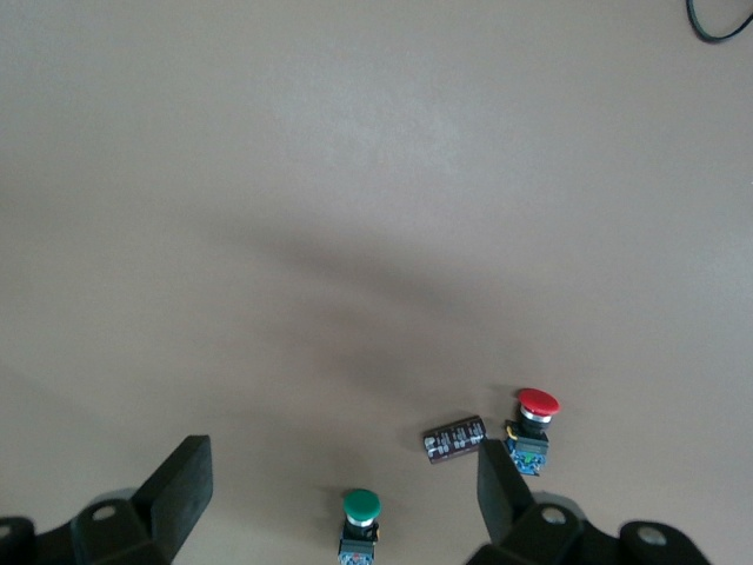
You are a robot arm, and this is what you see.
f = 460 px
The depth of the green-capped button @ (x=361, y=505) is 46 cm.
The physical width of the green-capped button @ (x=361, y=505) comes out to 4 cm.
